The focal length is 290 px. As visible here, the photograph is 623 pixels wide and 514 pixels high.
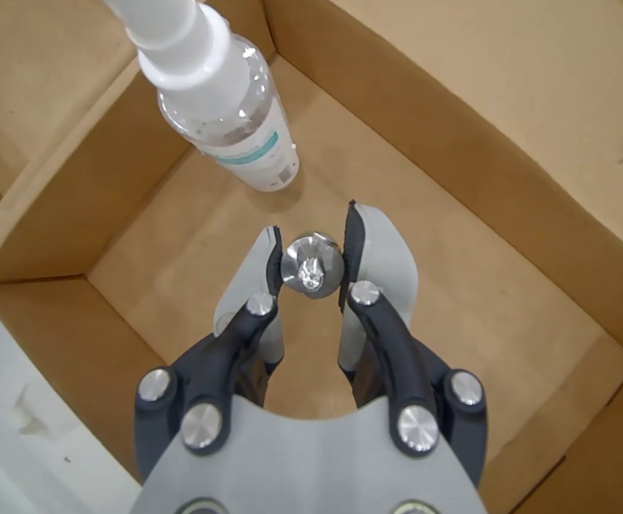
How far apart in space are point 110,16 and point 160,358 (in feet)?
0.83

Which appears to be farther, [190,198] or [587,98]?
[190,198]

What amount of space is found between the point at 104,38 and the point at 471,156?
26.8cm

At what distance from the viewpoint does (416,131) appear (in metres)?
0.15

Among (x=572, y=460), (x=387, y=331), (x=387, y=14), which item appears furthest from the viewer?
(x=572, y=460)

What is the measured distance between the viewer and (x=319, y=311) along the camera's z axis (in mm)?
186

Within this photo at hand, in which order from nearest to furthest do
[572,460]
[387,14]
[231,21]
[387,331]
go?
1. [387,331]
2. [387,14]
3. [231,21]
4. [572,460]

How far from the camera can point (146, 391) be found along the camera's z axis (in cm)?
7.3

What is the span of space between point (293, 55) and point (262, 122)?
0.11 meters

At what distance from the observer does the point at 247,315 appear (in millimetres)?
86

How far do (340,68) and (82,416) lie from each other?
0.21m

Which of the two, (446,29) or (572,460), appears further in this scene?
(572,460)

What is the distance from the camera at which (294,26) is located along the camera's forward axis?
5.68 inches

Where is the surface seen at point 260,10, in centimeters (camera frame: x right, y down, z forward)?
(-3.0, -13.9, 14.7)

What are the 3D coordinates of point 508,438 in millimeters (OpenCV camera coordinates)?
(121, 113, 176)

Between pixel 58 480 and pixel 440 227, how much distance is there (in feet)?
0.71

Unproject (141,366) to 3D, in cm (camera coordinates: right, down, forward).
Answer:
(-10.2, 6.5, 17.8)

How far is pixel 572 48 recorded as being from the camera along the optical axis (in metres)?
0.13

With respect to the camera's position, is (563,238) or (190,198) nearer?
(563,238)

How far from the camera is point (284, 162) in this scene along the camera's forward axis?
0.470 ft

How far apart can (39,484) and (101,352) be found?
0.226ft

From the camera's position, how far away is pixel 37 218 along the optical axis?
0.14m

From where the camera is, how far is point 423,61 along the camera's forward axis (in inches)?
4.34
